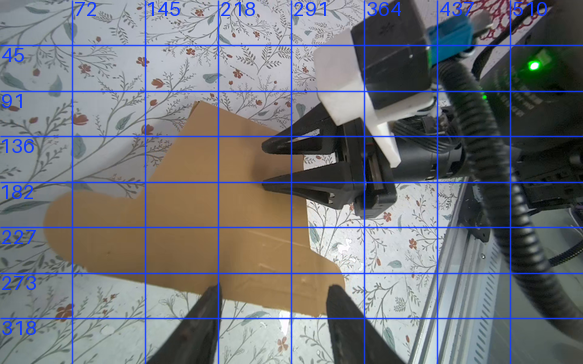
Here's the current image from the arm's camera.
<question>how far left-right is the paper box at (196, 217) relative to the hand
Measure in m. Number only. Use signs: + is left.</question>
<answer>+0.058</answer>
